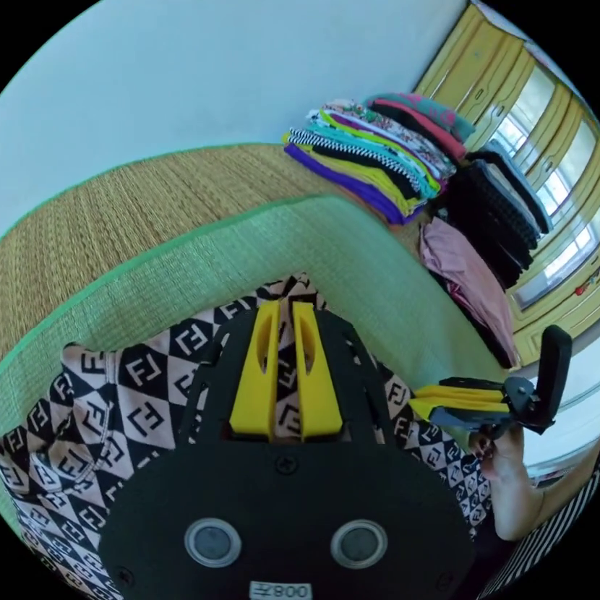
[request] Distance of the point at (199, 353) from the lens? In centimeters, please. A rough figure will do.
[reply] The point at (199, 353) sits about 18 cm away.
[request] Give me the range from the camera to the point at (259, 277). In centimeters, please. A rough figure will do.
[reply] 27 cm, roughly.
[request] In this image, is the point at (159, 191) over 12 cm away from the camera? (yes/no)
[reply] yes
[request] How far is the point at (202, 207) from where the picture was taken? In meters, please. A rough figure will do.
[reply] About 0.30 m from the camera.
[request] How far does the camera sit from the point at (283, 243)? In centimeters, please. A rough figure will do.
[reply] Its depth is about 32 cm.
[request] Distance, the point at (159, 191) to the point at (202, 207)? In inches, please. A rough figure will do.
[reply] Around 4 in, point to point.
